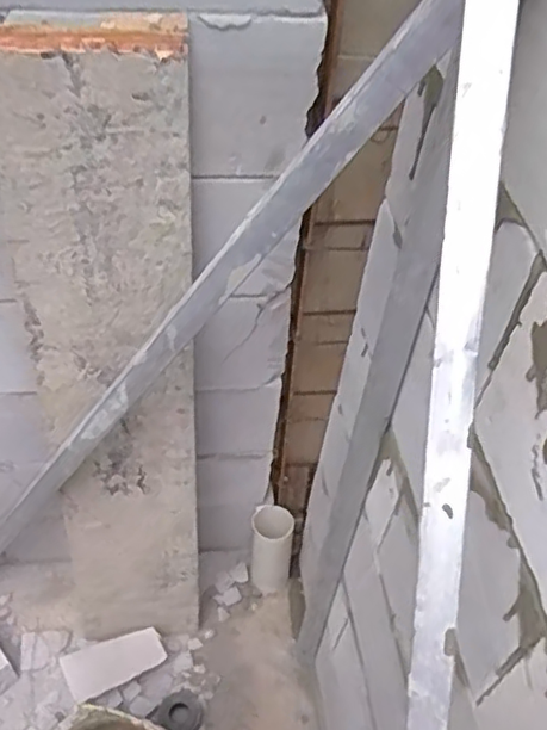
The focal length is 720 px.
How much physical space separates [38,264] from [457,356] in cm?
62.1

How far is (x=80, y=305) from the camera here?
39.42 inches

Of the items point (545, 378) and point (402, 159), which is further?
point (402, 159)

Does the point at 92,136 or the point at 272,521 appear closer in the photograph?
the point at 92,136

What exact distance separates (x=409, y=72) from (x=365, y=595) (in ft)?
2.602

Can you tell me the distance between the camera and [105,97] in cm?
82.0

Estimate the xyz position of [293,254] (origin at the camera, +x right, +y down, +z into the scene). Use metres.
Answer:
(0.029, -0.157, 1.058)

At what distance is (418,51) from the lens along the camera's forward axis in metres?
0.589

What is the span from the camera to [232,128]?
0.900 m

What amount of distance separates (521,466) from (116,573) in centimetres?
96.0

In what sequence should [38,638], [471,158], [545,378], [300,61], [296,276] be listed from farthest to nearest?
[38,638], [296,276], [300,61], [545,378], [471,158]

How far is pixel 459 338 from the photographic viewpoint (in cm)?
52.5

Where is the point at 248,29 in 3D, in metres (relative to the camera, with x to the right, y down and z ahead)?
(-0.027, -0.359, 0.807)

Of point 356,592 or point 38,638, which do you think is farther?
point 38,638

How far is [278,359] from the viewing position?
3.942ft

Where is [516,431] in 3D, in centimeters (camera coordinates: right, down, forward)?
(20.9, 5.7, 62.4)

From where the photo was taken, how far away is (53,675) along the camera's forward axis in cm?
142.3

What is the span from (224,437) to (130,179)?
1.824 ft

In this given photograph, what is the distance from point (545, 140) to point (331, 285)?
2.009 ft

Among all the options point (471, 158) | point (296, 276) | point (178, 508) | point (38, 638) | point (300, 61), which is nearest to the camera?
point (471, 158)

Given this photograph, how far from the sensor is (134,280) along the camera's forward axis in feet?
3.205

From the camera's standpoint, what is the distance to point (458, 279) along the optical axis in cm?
52.0

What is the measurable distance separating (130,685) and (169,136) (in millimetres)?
1057
